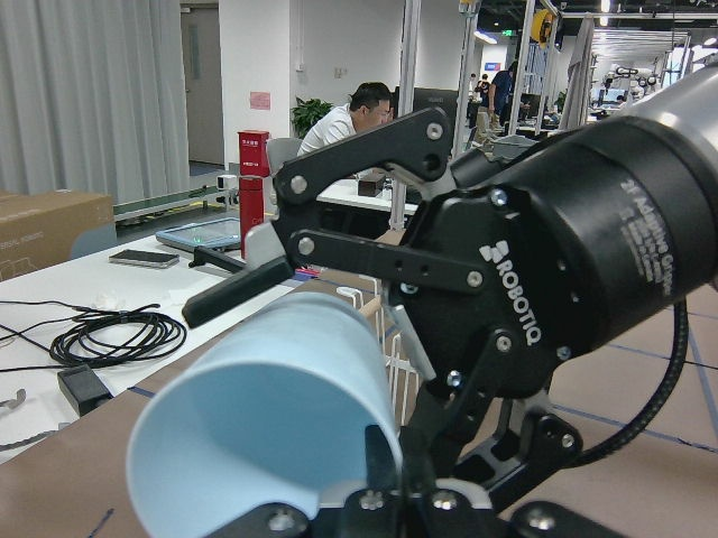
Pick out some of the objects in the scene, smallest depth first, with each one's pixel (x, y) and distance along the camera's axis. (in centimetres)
1. coiled black cable: [677, 361]; 21.8 cm
2. black power adapter: [81, 386]; 77.8 cm
3. smartphone: [149, 259]; 136.3 cm
4. blue tray: [221, 234]; 151.2 cm

